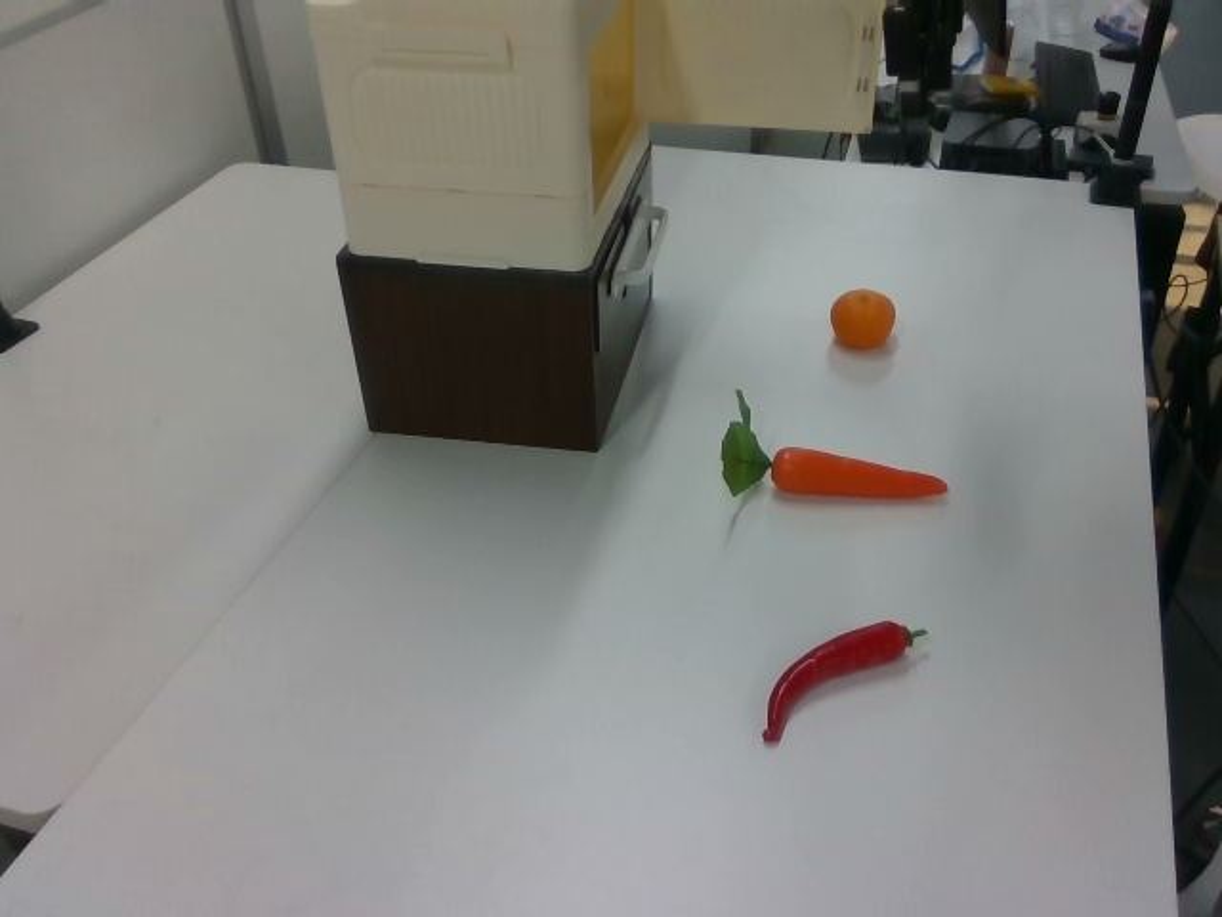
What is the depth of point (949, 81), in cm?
110.6
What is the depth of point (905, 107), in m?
1.055
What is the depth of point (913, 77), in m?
1.019
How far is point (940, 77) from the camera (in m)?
1.109
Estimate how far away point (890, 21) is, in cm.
99.8
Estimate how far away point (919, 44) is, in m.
1.027
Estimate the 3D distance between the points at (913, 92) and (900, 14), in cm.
7.6
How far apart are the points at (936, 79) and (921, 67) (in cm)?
9.3
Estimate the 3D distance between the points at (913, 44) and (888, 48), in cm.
2.1
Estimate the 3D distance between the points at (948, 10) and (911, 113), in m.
0.096
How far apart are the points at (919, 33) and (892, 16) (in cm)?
5.2
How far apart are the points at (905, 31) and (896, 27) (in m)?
0.009
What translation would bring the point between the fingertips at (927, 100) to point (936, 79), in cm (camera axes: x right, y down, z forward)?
1.5, -2.6, 2.1
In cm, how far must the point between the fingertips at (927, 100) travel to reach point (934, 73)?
3.8
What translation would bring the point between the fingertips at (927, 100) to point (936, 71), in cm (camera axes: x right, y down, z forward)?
1.4, -3.2, 1.7
